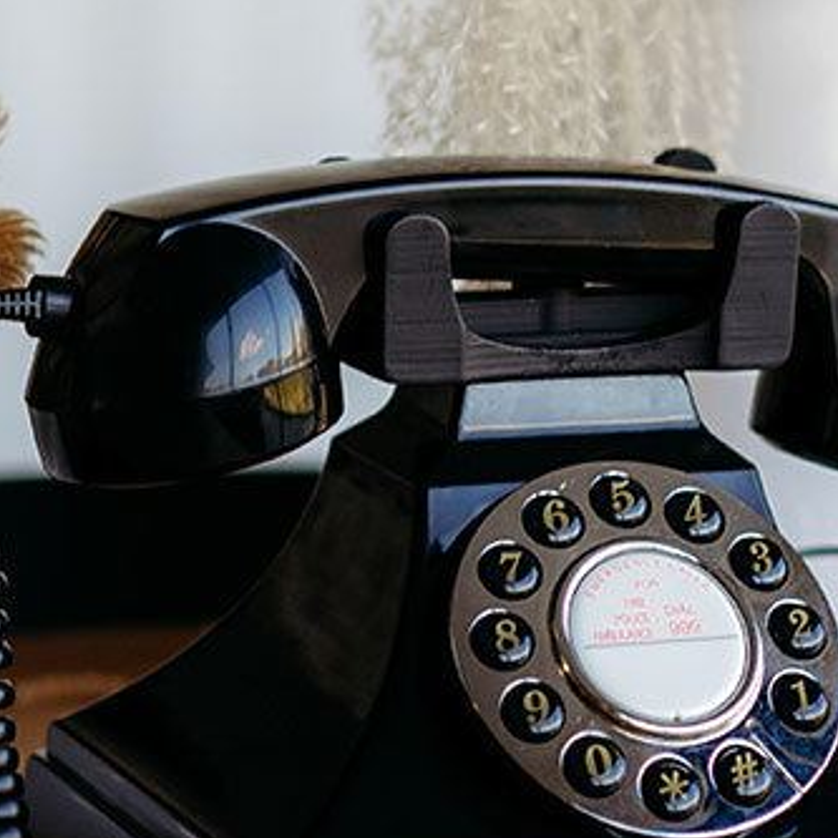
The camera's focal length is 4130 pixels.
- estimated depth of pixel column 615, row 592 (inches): 33
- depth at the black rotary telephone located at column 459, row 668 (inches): 32
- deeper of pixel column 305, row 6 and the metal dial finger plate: pixel column 305, row 6
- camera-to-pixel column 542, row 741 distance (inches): 32
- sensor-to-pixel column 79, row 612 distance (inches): 45
